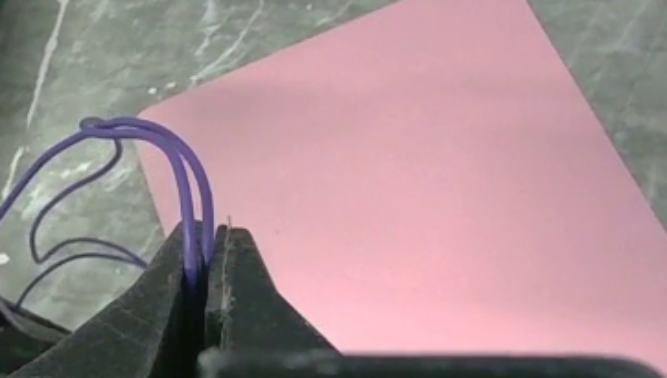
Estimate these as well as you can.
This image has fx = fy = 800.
**From the camera, how far is the spot at pixel (369, 89)? Measure in mm. A rough figure will do.**
Around 418 mm

**How far from the camera would you say the spot at pixel (229, 273) is? Measure in mm. A rough figure will do.**
Around 114 mm

**Which is at less depth: the spot at pixel (594, 109) or the spot at pixel (58, 364)?**
The spot at pixel (58, 364)

**How far into the scene is the spot at pixel (444, 281), counting from the camera? Measure in mm. A rough figure will do.**
Around 384 mm

